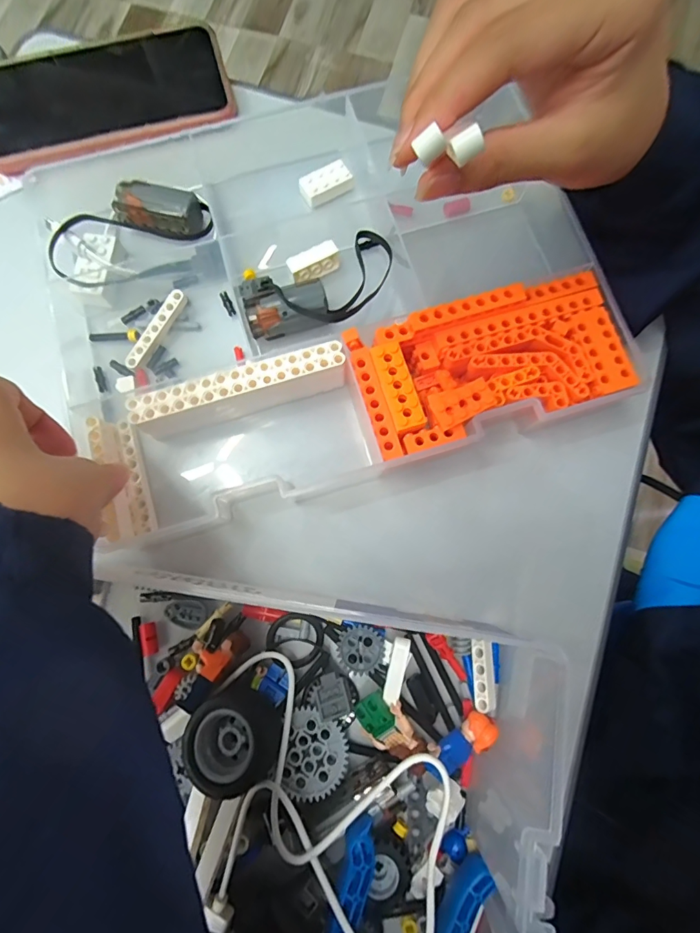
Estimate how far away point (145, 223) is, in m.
0.259
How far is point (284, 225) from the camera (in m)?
0.246
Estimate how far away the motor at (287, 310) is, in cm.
27.0
